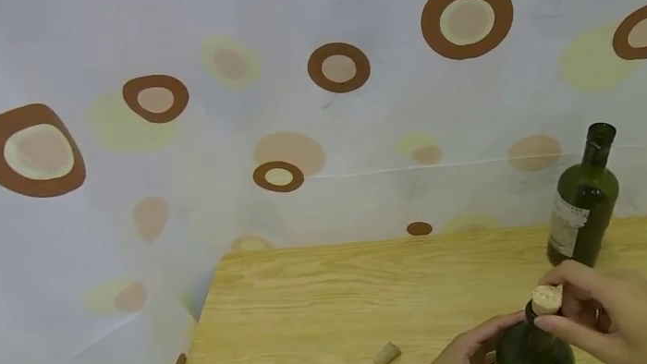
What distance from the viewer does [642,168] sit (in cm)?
61.3

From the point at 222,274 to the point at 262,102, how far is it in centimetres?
38.5

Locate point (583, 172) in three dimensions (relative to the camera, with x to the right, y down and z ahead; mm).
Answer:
(324, -13, 530)

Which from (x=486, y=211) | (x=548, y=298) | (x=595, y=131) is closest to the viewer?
(x=548, y=298)

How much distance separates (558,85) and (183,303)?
0.624m

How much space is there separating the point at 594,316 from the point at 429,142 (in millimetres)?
330

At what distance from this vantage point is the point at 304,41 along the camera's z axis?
525 millimetres

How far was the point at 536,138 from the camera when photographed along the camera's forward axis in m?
0.581

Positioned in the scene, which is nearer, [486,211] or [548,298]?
[548,298]

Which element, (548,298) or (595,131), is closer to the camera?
(548,298)

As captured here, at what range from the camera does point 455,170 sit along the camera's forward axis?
0.646 meters

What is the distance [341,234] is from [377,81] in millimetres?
340

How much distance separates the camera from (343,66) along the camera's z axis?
0.549m

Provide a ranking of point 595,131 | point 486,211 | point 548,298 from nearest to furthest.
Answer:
1. point 548,298
2. point 595,131
3. point 486,211

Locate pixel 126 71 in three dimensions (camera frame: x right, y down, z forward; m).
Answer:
(-0.220, -0.141, 0.558)

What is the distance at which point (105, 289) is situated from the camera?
58.3 centimetres

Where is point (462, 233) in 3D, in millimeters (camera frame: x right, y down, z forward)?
(235, 97, 754)

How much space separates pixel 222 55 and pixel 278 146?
16.5 cm

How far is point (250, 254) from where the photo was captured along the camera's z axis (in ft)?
2.772

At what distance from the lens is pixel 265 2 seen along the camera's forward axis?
0.488m

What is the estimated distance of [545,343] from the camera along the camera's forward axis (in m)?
0.382

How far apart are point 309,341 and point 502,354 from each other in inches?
13.55
